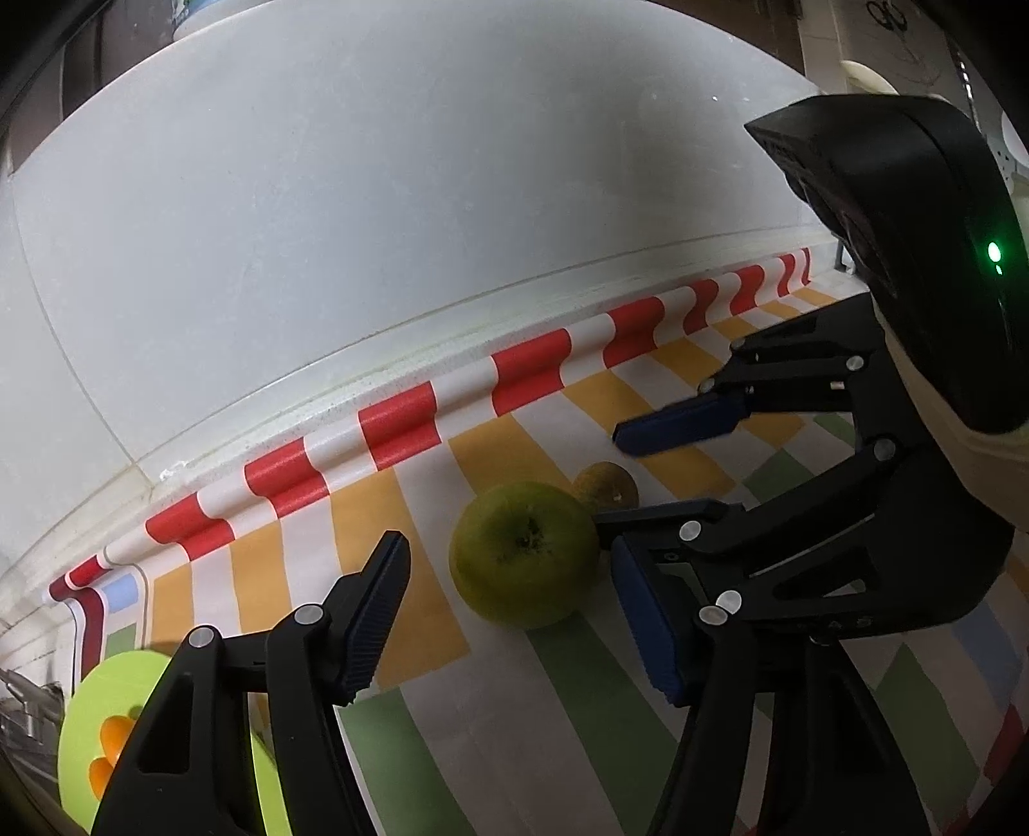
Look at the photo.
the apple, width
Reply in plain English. The width across the apple works out to 45 millimetres.
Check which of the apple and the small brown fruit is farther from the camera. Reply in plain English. Of the pair the apple and the small brown fruit, the one farther out is the small brown fruit.
